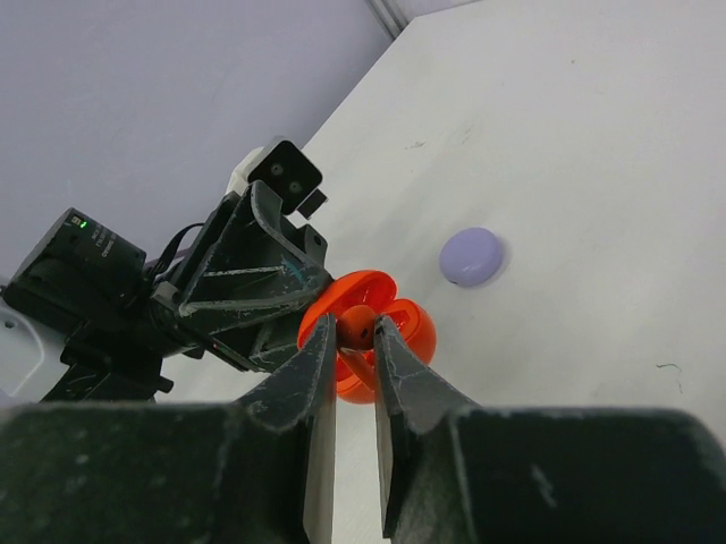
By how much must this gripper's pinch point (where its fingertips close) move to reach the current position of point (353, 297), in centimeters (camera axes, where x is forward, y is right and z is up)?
(2.8, -0.2, 0.7)

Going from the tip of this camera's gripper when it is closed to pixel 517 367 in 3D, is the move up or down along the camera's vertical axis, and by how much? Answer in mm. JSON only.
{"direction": "down", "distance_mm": 43}

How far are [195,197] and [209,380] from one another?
0.33 metres

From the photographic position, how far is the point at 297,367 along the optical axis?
0.319 ft

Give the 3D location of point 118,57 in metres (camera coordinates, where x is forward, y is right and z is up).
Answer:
(0.595, -0.332, 0.294)

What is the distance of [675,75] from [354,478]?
381 mm

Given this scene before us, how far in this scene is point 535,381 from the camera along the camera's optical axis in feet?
0.87

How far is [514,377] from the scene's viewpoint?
10.81 inches

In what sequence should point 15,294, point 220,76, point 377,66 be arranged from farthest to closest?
point 377,66
point 220,76
point 15,294

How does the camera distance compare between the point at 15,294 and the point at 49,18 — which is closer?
the point at 15,294

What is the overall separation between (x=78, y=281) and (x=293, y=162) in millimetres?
150

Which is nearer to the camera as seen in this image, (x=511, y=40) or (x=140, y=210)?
(x=511, y=40)

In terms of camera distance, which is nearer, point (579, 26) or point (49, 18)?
point (579, 26)

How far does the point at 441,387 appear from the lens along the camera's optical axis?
8.7 cm

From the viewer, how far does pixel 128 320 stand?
10.97 inches

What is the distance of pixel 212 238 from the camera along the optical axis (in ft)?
0.84

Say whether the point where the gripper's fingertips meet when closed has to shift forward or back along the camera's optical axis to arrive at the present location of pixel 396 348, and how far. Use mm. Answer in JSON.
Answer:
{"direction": "back", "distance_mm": 39}

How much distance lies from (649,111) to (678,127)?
0.03 meters

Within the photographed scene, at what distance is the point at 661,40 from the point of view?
362 mm

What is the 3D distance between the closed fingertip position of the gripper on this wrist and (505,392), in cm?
16.3

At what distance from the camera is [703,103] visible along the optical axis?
30.3 cm

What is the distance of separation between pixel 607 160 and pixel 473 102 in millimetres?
195

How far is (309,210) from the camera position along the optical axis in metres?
0.33

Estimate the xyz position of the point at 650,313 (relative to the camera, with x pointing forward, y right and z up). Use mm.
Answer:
(247, 162, -22)

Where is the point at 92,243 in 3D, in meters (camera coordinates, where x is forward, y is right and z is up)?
(0.262, -0.161, 0.018)

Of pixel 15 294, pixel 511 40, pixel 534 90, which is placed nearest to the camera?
pixel 15 294

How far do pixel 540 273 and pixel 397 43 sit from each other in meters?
0.56
